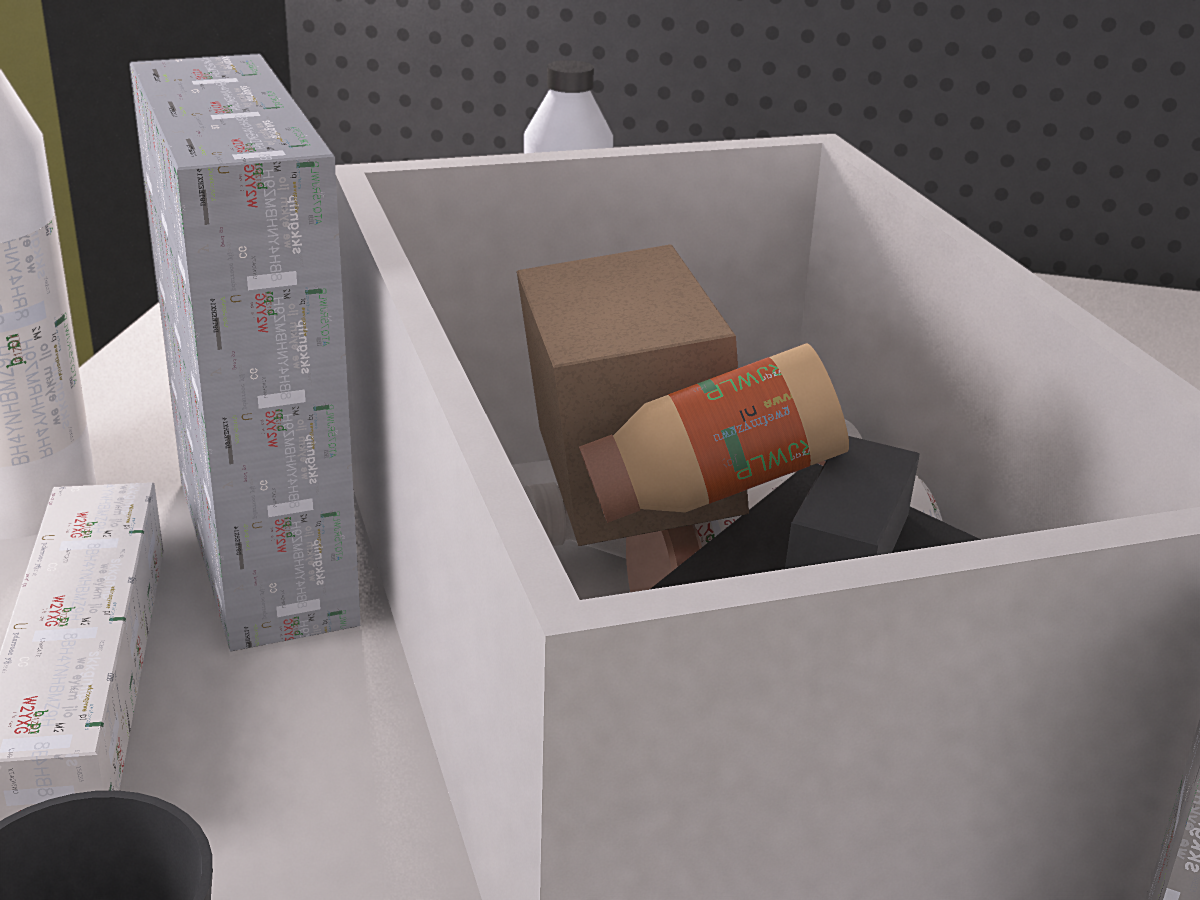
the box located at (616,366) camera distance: 55cm.
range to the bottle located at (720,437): 52cm.
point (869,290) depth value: 72cm.
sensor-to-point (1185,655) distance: 46cm.
